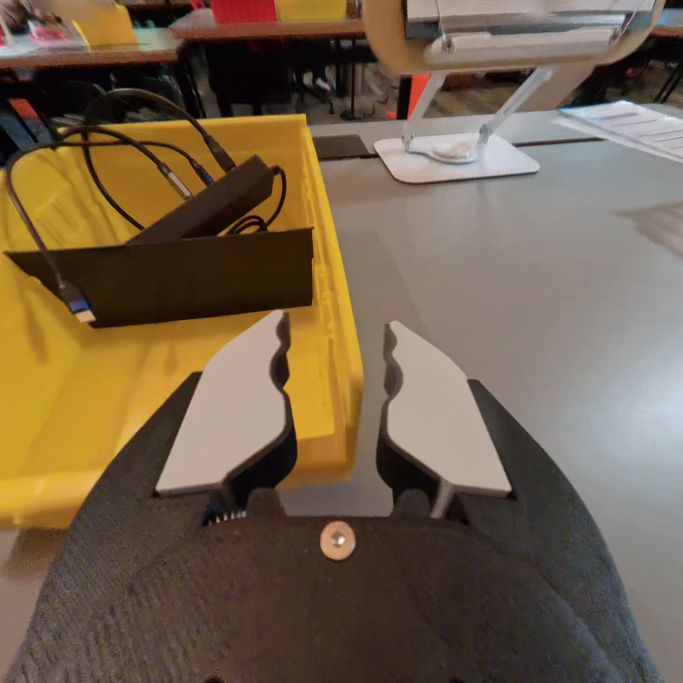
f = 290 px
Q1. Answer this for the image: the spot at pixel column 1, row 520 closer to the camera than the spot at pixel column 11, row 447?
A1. Yes.

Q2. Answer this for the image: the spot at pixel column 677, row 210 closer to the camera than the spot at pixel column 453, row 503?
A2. No.

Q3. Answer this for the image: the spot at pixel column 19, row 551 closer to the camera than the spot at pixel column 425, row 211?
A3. Yes.

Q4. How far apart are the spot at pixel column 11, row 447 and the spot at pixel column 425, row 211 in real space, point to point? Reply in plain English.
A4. The vector from the spot at pixel column 11, row 447 to the spot at pixel column 425, row 211 has a length of 16.6 inches.

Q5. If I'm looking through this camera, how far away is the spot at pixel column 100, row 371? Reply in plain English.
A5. As far as I can tell, the spot at pixel column 100, row 371 is 8.5 inches from the camera.

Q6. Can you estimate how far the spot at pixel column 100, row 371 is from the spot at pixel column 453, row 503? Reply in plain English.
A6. The 3D distance between the spot at pixel column 453, row 503 and the spot at pixel column 100, row 371 comes to 10.0 inches.

